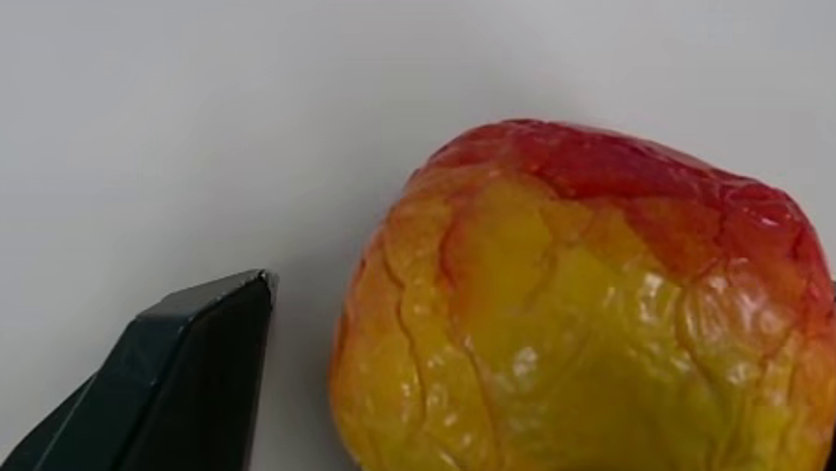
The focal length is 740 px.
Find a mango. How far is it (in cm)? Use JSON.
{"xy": [590, 353], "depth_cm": 6.5}
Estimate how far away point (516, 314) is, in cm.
6.7
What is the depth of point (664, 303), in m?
0.07
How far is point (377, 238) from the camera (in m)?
0.07
